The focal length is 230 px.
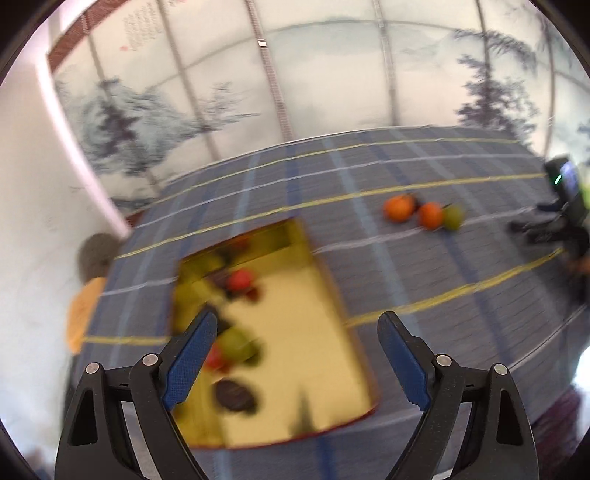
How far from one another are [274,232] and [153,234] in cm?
34.1

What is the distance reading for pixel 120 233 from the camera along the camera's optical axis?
1.47 m

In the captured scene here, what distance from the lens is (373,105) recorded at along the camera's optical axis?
2.663 ft

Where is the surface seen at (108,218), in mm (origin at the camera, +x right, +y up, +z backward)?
(-1496, 255, -1348)

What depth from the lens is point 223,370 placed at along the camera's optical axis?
215mm

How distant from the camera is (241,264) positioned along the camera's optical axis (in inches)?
12.44

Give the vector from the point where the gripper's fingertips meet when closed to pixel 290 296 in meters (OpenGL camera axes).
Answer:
(-0.006, -0.021, -0.135)

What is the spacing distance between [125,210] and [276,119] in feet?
4.40

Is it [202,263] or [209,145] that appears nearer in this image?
[202,263]

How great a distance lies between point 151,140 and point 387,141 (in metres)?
1.27

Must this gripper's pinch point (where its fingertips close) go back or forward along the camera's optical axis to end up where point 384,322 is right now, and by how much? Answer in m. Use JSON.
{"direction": "back", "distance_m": 0.029}

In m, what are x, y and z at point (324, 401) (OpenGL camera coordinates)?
(0.027, -0.140, -0.175)

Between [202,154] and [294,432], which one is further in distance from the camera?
[202,154]

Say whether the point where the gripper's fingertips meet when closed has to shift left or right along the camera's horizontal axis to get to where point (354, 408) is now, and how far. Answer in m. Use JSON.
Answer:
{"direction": "right", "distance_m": 0.054}

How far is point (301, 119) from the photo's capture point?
870 mm

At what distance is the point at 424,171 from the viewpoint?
15.31 inches

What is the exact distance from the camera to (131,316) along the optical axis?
0.970ft

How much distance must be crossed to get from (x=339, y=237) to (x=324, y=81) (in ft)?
2.63

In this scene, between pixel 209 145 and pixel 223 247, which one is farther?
pixel 209 145

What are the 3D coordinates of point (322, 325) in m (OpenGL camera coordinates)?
(0.028, -0.080, -0.231)

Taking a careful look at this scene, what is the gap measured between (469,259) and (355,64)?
893 mm

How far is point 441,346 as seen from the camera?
0.18m

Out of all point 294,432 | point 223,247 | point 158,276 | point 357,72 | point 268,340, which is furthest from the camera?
point 357,72

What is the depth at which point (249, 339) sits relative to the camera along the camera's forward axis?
0.21m

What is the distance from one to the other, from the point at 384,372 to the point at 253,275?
20.1cm

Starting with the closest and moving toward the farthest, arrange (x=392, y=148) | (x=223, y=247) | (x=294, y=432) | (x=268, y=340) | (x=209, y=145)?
(x=294, y=432) < (x=268, y=340) < (x=223, y=247) < (x=392, y=148) < (x=209, y=145)

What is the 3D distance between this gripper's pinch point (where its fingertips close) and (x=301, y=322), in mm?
117
